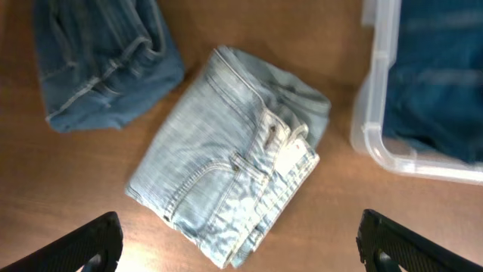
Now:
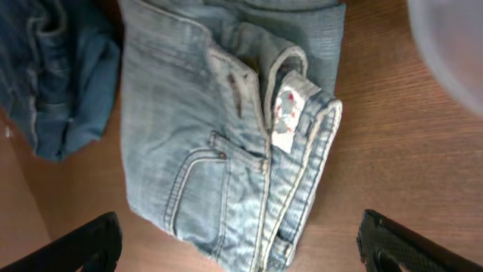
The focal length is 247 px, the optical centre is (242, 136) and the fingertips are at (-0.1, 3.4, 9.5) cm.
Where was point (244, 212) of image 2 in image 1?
[239, 208]
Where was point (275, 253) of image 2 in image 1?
[248, 239]
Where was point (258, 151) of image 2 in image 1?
[266, 170]
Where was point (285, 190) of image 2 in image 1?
[271, 198]
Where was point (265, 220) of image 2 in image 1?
[251, 215]
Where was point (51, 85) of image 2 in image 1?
[124, 79]
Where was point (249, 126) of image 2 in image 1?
[269, 154]
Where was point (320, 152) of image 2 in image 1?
[298, 182]
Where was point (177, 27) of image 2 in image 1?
[246, 90]
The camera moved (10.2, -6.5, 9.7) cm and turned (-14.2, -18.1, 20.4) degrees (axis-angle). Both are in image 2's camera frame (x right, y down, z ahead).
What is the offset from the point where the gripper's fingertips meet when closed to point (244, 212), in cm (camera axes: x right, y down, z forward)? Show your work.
In image 1: (239, 208)
Lens distortion: small
Without the rotation = (239, 208) rotated by (14.2, 18.1, -20.4) degrees = (332, 130)
Shift in x = 332 − 244 = 88 px
Pixels from centre = 332 − 242 = 90 px
Depth = (focal length × move right − pixels from centre × move ahead) ÷ shift = (247 × 10.2 − 90 × 9.7) ÷ 88 = (2519.4 − 873) ÷ 88 = 1646.4 ÷ 88 = 18.7 cm
Right of the camera = (x − centre x) × depth ÷ focal length = (244 − 242) × 18.7 ÷ 247 = 0.2 cm
Down from the camera = (y − centre y) × depth ÷ focal length = (212 − 136) × 18.7 ÷ 247 = 5.8 cm
Offset = (right, down, depth) − fingertips = (0.2, 5.8, 18.7) − (-0.1, 3.4, 9.5) = (0.3, 2.4, 9.2) cm
Between the fingers? no
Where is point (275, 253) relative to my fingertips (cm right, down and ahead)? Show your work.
In image 1: (248, 239)
Lens distortion: small
Without the rotation = (248, 239) rotated by (14.2, 18.1, -20.4) degrees = (351, 156)
Shift in y = 156 − 253 = -97 px
Pixels from centre = 156 − 136 = 20 px
Depth = (focal length × move down − pixels from centre × move ahead) ÷ shift = (247 × (-6.5) − 20 × 9.7) ÷ (-97) = (-1605.5 − 194) ÷ (-97) = -1799.5 ÷ (-97) = 18.6 cm
Right of the camera = (x − centre x) × depth ÷ focal length = (275 − 242) × 18.6 ÷ 247 = 2.5 cm
Down from the camera = (y − centre y) × depth ÷ focal length = (253 − 136) × 18.6 ÷ 247 = 8.8 cm
Offset = (right, down, depth) − fingertips = (2.5, 8.8, 18.6) − (-0.1, 3.4, 9.5) = (2.6, 5.4, 9.1) cm
Between the fingers? no
